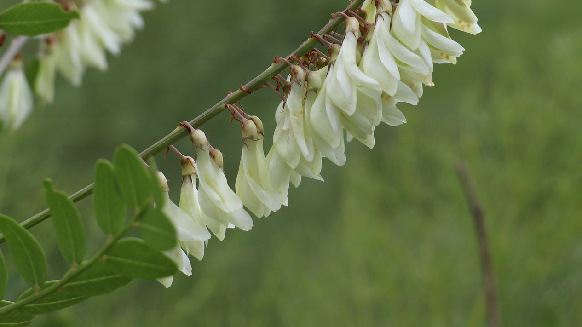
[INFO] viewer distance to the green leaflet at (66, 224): 0.17 meters.
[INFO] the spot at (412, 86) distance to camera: 0.19 meters.
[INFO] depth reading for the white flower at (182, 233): 0.19 meters.
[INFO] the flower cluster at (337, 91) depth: 0.18 meters.
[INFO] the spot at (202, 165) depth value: 0.20 meters.
